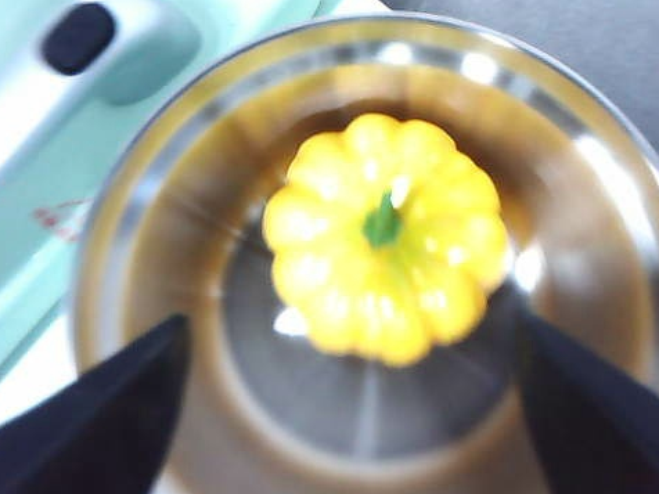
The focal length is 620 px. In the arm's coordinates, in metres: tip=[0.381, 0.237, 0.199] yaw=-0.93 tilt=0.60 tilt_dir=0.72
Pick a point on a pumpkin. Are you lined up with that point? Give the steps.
Pumpkin: pixel (388, 235)
Going straight down, the gripper lands at: (361, 331)
Gap right in the picture: about 0.008 m
Gap up in the picture: about 0.028 m
Picture right, in the arm's axes = (cos(yaw), sin(yaw)) = (cos(-0.93), sin(-0.93)) = (0.598, -0.802)
Picture up, in the arm's axes = (-sin(yaw), cos(yaw)) = (0.802, 0.598)
Move = gap right * picture right + gap up * picture up = 0.008 * (0.598, -0.802) + 0.028 * (0.802, 0.598) = (0.027, 0.010) m
New position = tip + move = (0.381, 0.237) + (0.027, 0.010) = (0.408, 0.247) m
Distance to move = sqrt(0.027^2 + 0.010^2) = 0.029 m
Lined up (within 0.02 m)? 0.029 >= 0.02, so no
